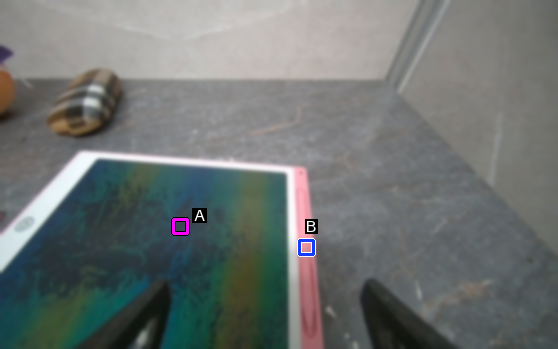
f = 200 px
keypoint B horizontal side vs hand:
Right.
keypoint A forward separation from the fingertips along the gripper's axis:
0.081 m.
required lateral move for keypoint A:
Left.
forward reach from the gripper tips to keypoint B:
0.070 m.
